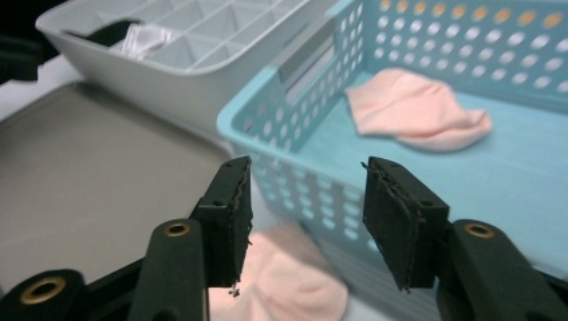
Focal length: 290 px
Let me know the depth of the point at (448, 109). Its depth is about 22.5 centimetres.
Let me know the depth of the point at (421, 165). Its depth is about 22.3 centimetres.
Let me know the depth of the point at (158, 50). Its depth is about 29.8 centimetres.
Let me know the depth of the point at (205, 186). Its depth is about 24.1 centimetres.
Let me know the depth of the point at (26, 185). Its depth is about 27.3 centimetres.
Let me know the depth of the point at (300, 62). Its depth is about 21.1 centimetres.
